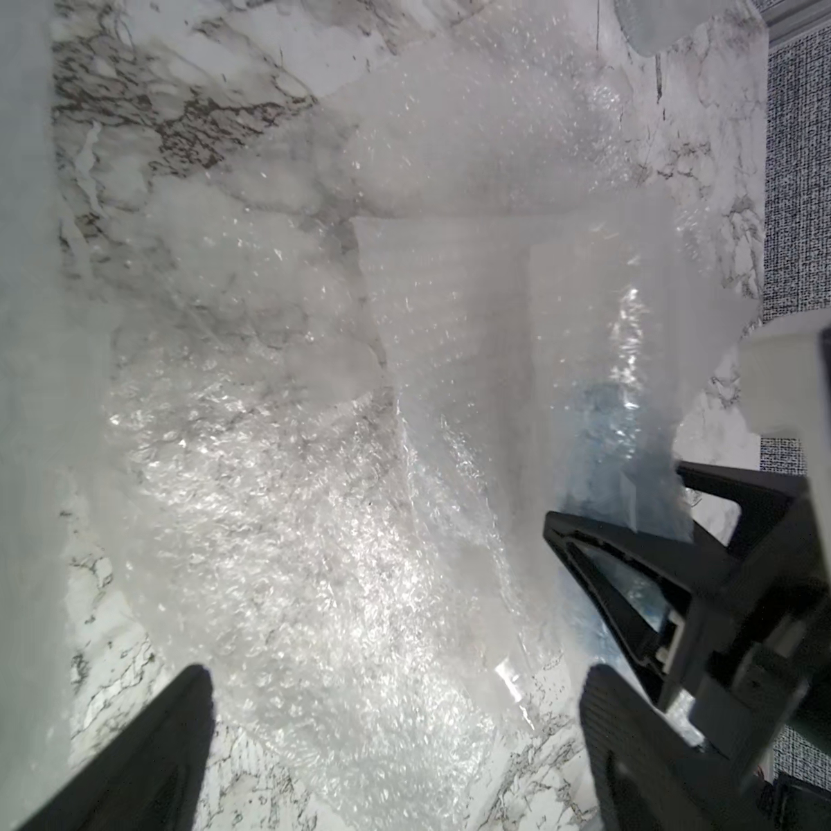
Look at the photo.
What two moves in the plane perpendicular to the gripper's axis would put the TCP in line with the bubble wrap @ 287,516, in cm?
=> Left: 4.2cm and down: 3.0cm
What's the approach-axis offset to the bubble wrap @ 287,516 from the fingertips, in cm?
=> Approx. 9.2cm
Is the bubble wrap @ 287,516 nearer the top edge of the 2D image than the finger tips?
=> Yes
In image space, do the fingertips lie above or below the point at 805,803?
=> Above
